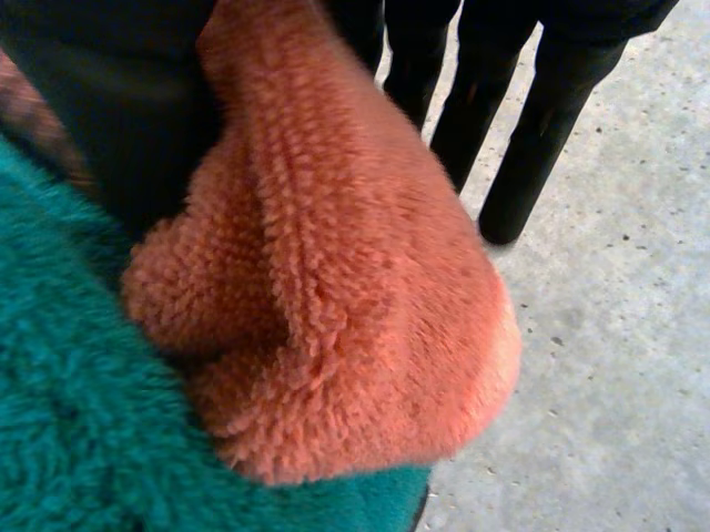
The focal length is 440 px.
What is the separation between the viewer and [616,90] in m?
0.523

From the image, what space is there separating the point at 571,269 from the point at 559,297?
0.117ft

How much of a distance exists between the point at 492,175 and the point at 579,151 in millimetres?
107

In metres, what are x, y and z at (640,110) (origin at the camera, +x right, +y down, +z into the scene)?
(0.345, -0.182, 0.516)

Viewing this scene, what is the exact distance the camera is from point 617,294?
499 mm

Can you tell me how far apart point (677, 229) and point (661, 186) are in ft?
0.174

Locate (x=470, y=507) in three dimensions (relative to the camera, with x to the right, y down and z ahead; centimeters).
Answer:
(13.9, 28.4, 50.2)

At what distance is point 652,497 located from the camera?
0.471 metres

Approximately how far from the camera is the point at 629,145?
0.514 meters

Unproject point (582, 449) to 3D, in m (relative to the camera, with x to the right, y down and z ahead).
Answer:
(0.261, 0.211, 0.488)

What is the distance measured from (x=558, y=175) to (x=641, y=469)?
13.53 inches

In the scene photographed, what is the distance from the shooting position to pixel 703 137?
1.644 ft

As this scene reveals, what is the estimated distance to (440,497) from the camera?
1.670 feet

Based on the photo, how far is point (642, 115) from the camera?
0.515m

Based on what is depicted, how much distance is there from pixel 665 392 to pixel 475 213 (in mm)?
289

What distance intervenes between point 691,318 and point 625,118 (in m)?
0.244

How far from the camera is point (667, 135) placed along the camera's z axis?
50.8 centimetres

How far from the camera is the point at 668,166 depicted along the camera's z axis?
0.504 m
